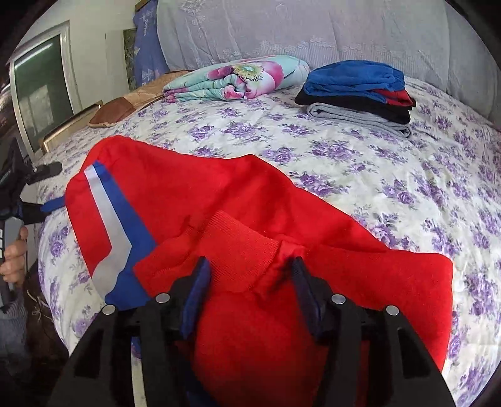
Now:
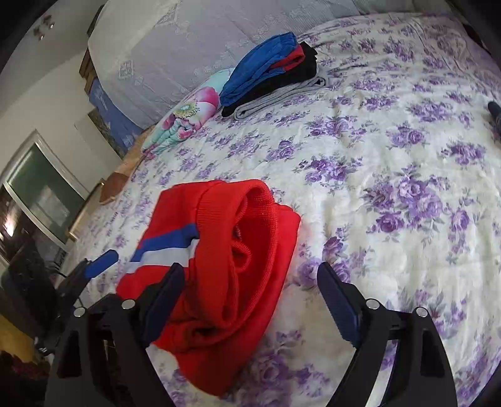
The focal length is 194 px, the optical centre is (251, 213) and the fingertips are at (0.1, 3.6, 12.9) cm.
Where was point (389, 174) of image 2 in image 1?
[476, 267]
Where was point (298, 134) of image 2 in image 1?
[408, 182]
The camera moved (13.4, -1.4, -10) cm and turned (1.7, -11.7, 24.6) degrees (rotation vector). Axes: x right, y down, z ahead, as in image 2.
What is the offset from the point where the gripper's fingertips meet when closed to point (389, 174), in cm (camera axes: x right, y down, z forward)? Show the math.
Match in image 1: (476, 267)
Lens distortion: too large to triangulate
Depth ≈ 13.5 cm
Right of the camera ≈ 12.0 cm
Down from the camera ≈ -3.4 cm
From the fingertips = (right, down, depth) − fingertips = (12.0, -3.4, 13.5) − (0.1, 3.6, 12.9) = (11.9, -7.0, 0.6) cm
Between the fingers? no
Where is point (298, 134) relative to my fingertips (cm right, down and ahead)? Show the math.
Match in image 1: (408, 182)
Lens distortion: too large to triangulate
Depth ≈ 24.6 cm
Right of the camera ≈ 6.5 cm
Down from the camera ≈ -10.9 cm
From the fingertips = (right, down, depth) − fingertips = (6.5, -10.9, 24.6) − (0.1, 3.6, 12.9) = (6.4, -14.5, 11.7) cm
Between the fingers? no
